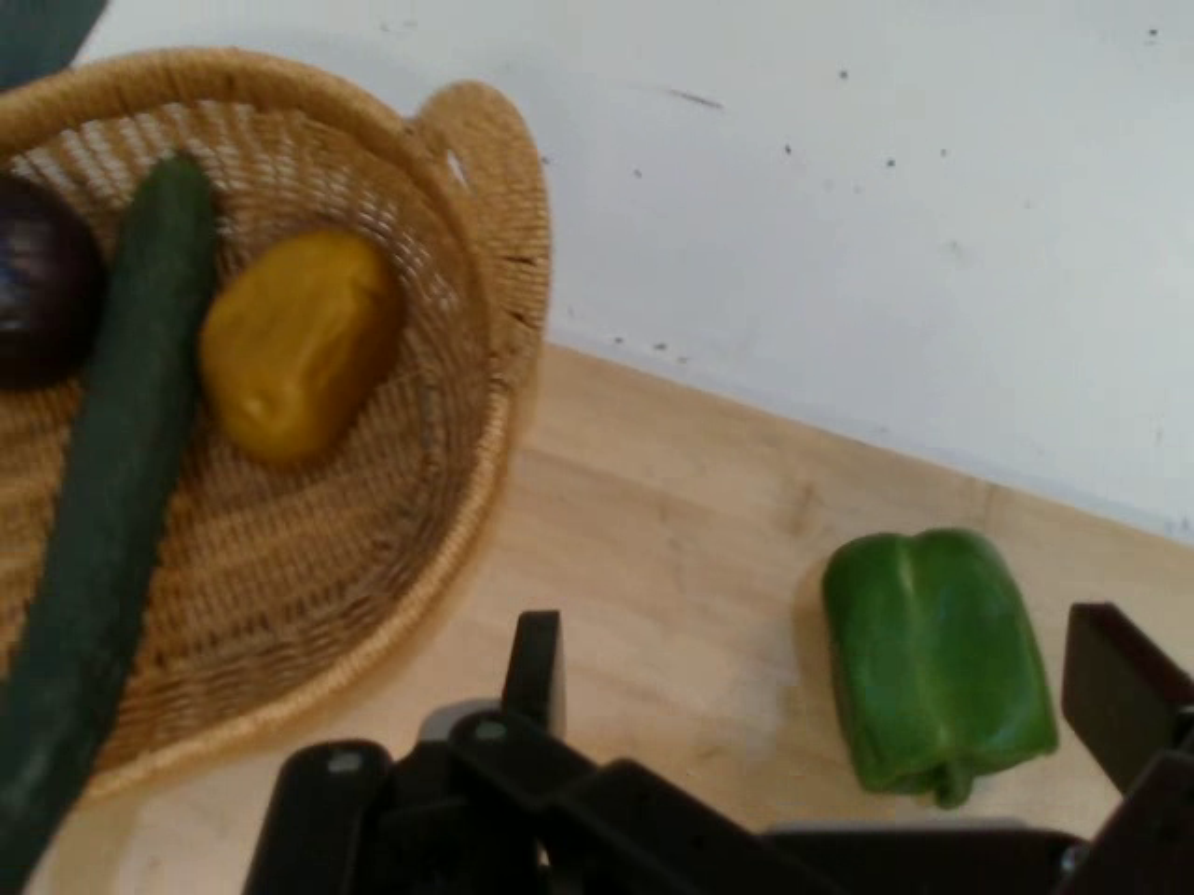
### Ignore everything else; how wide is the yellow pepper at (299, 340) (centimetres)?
6.5

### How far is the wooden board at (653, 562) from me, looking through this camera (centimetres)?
42.7

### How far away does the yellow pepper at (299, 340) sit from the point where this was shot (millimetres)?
405

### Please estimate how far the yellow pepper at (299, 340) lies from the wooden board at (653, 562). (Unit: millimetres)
154

